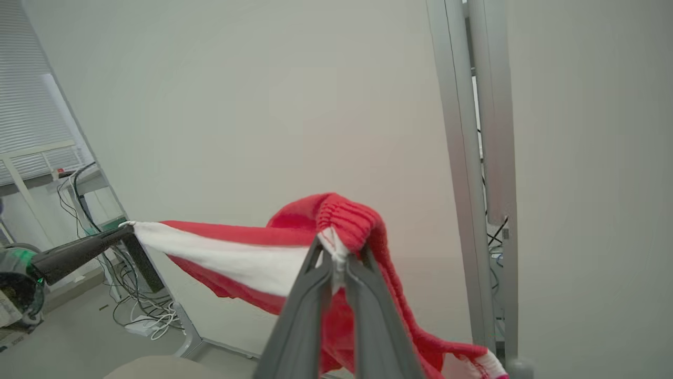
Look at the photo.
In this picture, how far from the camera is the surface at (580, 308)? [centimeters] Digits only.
35.3
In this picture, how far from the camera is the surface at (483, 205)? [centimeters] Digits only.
35.5
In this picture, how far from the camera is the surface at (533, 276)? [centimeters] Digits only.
36.7
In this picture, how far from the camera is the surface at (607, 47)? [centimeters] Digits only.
23.5
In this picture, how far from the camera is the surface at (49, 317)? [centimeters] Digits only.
163.0
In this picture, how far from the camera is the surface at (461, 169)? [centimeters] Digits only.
34.7
